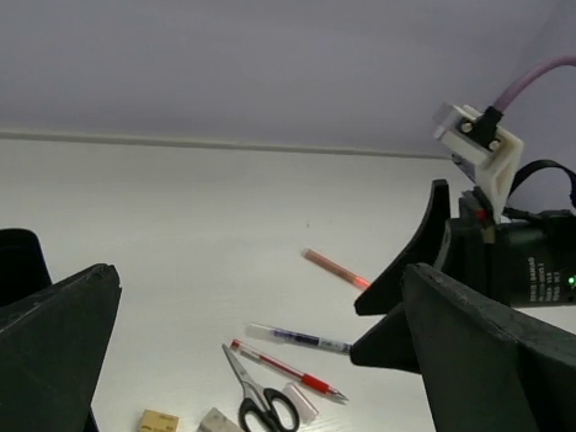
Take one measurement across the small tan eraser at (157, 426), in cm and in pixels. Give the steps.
Real size ~ 3.2 cm
Opposite edges: (139, 422), (175, 431)
Size in pixels = sqrt((175 - 139)**2 + (431 - 422)**2) = 37 px
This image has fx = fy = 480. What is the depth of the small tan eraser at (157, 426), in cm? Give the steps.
Depth = focal length * real size / size in pixels = 480 * 3.2 / 37 = 41.5 cm
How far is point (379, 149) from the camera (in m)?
1.019
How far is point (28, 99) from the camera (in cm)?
69.8
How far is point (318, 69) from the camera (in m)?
0.833
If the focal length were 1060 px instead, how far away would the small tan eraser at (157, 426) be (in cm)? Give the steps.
Depth = focal length * real size / size in pixels = 1060 * 3.2 / 37 = 91.7 cm
